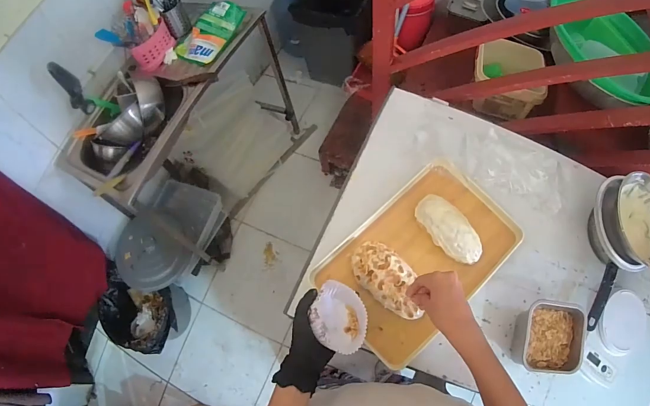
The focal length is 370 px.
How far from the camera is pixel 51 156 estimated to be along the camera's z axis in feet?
2.913

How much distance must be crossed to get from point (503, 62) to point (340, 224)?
71.0cm

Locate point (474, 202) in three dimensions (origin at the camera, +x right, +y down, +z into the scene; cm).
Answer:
(27.6, -0.3, 63.9)

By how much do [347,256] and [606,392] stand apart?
574 mm

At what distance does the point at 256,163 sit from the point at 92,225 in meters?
0.710

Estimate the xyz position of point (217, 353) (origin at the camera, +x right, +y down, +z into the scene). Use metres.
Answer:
(-0.439, 0.595, 1.329)

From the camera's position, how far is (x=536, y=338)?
489 mm

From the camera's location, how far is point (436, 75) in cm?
144.4

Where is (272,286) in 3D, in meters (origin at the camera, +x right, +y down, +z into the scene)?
(-0.212, 0.332, 1.436)

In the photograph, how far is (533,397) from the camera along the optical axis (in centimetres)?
50.1

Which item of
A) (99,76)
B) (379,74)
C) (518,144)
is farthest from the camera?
(99,76)

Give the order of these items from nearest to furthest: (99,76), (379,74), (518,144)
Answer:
1. (518,144)
2. (379,74)
3. (99,76)

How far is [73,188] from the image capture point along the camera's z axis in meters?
1.017

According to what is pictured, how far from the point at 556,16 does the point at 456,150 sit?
0.338m

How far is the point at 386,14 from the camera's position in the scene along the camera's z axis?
0.674m

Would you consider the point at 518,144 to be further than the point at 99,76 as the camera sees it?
No

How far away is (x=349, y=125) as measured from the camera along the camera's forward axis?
1.498 m

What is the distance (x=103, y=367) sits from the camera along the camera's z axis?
4.340 feet

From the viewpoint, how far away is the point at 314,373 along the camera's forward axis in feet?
1.523

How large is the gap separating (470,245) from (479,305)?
0.109 metres

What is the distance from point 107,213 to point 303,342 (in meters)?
1.079

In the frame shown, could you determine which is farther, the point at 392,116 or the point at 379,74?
the point at 379,74

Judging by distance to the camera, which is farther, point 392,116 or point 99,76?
point 99,76
